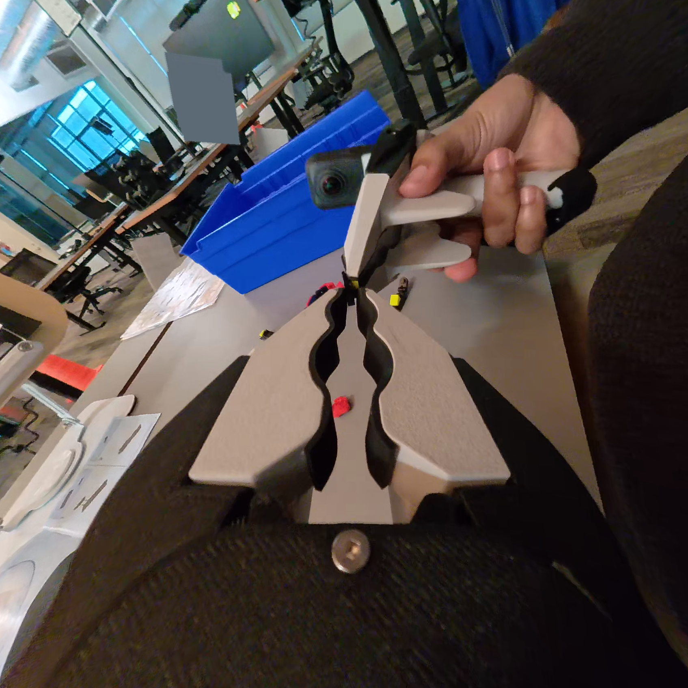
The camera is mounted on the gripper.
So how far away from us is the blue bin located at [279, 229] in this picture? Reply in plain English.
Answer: The distance from the camera to the blue bin located at [279, 229] is 15.9 inches.
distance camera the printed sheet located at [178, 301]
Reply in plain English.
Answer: From where the picture was taken, the printed sheet located at [178, 301] is about 25.6 inches away.
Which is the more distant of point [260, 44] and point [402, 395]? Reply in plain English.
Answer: Of the two, point [260, 44] and point [402, 395], the farther is point [260, 44].
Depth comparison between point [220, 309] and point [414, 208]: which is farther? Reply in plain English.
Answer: Given point [220, 309] and point [414, 208], the farther one from the lens is point [220, 309].
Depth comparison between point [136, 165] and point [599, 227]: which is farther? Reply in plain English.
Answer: From the camera's viewpoint, the farther of point [136, 165] and point [599, 227] is point [136, 165].
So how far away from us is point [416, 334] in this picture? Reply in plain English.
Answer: Measured from the camera, point [416, 334] is 4.1 inches away.
